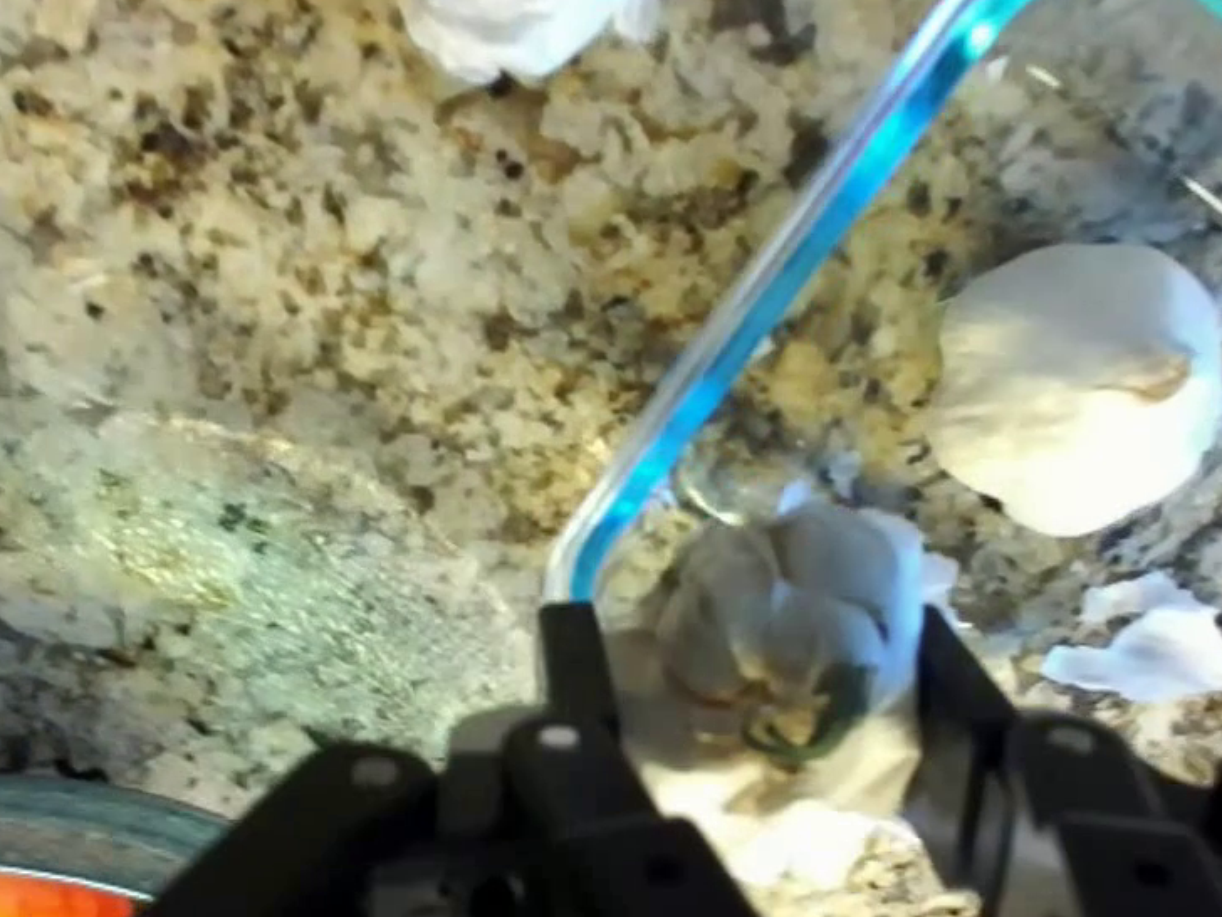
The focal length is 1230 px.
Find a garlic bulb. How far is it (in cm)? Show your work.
Pixel: (1078, 400)
Edges: (1074, 246), (1074, 534)
Apparent size = 534 - 246 = 288 px
Real size ≈ 6.0 cm
Distance from the camera = focal length · real size / apparent size = 1230 · 6.0 / 288 = 25.6 cm
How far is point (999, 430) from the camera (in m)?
0.25
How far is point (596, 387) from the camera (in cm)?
28.7
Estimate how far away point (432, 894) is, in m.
0.12
